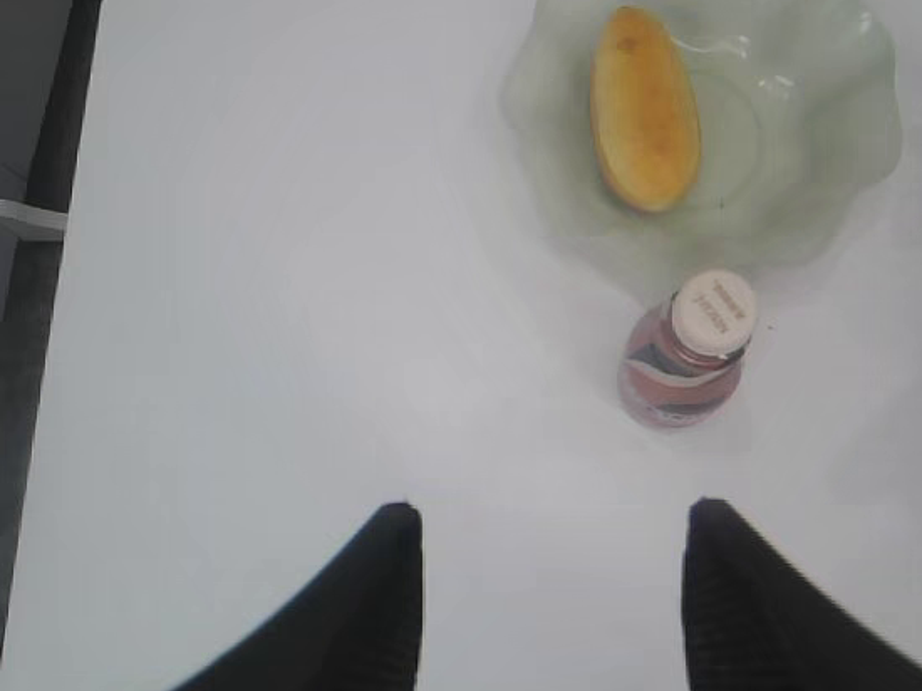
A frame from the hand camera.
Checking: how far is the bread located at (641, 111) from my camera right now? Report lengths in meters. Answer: 0.445
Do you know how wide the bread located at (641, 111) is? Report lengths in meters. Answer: 0.059
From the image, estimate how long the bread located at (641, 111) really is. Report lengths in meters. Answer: 0.117
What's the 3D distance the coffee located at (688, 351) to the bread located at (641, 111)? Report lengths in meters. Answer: 0.172
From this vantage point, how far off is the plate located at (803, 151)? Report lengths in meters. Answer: 0.495
